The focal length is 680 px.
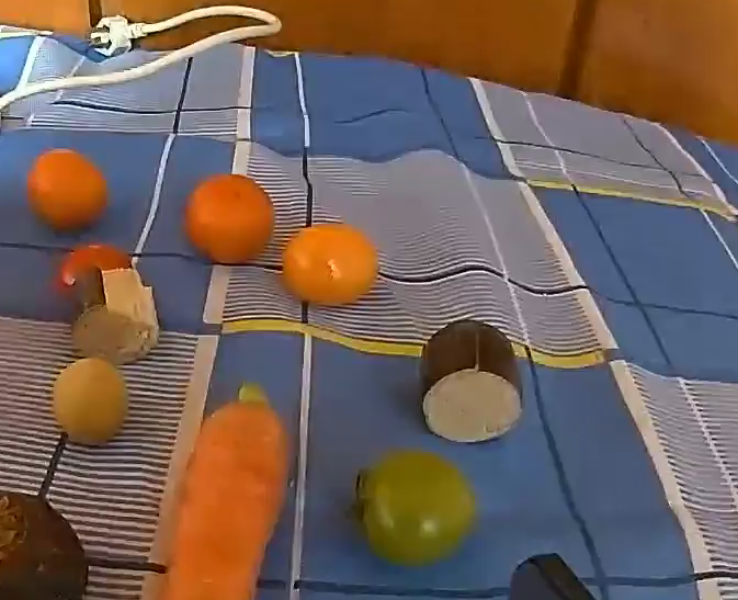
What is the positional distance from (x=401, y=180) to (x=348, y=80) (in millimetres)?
135

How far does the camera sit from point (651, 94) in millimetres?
553

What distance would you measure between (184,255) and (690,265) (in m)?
0.278

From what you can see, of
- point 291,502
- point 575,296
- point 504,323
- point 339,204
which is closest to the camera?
point 291,502

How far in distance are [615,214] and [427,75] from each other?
182 mm

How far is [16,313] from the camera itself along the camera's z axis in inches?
9.73

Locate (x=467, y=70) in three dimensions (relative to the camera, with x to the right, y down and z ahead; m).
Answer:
(0.087, -0.188, 0.534)

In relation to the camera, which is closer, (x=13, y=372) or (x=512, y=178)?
(x=13, y=372)

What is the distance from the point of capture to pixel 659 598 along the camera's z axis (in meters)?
0.184

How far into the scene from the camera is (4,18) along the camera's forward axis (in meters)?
0.457

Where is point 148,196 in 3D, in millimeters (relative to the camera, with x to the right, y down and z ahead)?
(-109, -53, 325)

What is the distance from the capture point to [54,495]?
182 millimetres

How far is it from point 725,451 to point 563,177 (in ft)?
0.710

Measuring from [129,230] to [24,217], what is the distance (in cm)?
5.6

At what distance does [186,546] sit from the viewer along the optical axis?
6.24 inches

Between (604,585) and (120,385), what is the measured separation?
0.549 ft

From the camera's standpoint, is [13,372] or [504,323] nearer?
[13,372]

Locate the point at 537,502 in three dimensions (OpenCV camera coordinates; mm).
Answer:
(58, 65, 213)

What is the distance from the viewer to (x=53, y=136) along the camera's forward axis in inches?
13.27

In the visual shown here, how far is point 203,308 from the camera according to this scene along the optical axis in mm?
268

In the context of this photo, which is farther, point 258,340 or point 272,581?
point 258,340

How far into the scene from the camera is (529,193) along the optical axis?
1.273 feet

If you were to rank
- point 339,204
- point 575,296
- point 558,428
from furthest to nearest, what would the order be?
point 339,204 → point 575,296 → point 558,428
